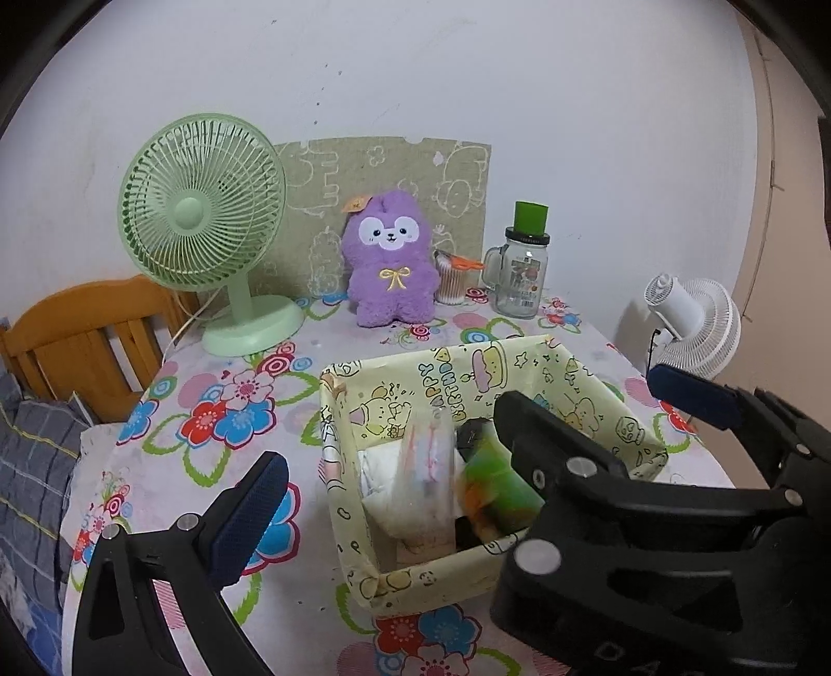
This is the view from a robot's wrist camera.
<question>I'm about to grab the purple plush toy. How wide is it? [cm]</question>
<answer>approx. 12.1 centimeters</answer>
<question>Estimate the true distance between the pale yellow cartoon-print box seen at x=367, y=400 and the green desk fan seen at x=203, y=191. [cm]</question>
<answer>approx. 27.9 centimeters</answer>
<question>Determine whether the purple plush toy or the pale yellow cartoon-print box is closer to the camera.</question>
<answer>the pale yellow cartoon-print box</answer>
